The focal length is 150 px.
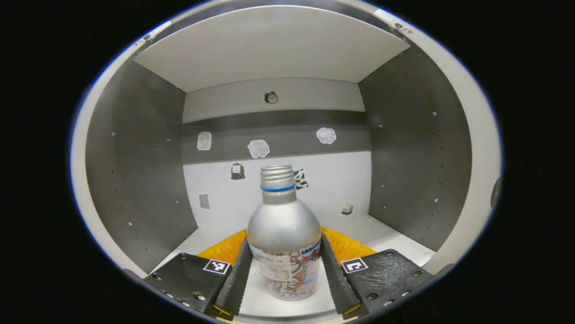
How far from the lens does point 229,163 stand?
29.6 centimetres

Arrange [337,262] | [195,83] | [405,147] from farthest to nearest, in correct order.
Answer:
1. [195,83]
2. [405,147]
3. [337,262]

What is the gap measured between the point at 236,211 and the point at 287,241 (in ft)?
0.870

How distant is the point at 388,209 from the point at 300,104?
0.344 meters

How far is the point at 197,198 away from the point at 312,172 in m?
0.288

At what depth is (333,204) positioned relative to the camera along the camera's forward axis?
33.0 centimetres

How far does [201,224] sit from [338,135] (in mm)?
432

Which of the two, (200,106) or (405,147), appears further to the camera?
(200,106)

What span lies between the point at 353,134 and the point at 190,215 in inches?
18.50

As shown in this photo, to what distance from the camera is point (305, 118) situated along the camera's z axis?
30.1cm

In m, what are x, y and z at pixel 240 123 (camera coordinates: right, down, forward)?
(-0.102, -0.103, 0.290)

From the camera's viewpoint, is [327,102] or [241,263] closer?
[241,263]

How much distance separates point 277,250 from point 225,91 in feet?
1.178

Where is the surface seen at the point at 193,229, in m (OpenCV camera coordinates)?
(-0.244, 0.190, 0.280)

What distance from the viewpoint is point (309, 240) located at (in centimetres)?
8.9

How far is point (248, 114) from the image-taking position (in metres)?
0.289

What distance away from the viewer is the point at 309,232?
9.2 cm

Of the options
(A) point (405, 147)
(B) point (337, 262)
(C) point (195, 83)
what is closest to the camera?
(B) point (337, 262)

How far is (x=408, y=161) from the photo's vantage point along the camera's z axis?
199mm

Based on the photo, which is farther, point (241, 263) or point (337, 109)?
point (337, 109)

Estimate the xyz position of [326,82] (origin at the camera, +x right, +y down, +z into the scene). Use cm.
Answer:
(10.0, -23.6, 29.9)

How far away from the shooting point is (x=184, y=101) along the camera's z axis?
0.888 ft

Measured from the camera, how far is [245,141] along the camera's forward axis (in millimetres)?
295
